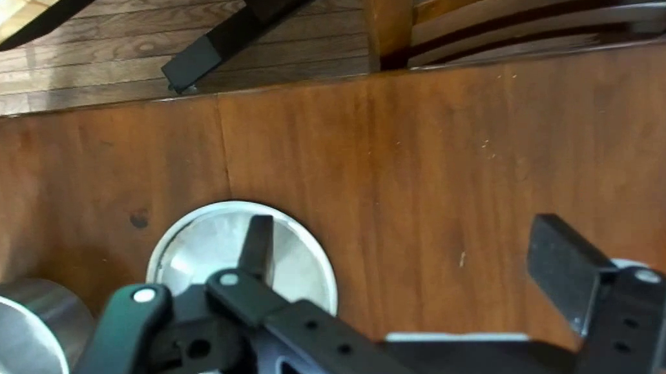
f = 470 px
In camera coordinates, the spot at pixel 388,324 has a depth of 46.4 centimetres.
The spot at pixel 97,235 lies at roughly 47.4 centimetres from the camera.
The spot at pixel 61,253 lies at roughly 48.0 centimetres from the camera.
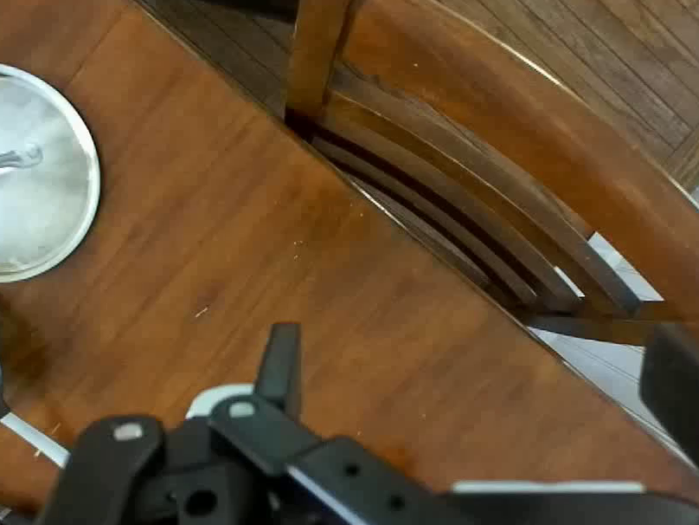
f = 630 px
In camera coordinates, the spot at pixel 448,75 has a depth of 43.8 centimetres.
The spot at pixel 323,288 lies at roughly 60.0 centimetres from the camera.
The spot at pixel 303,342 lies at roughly 60.4 centimetres from the camera.
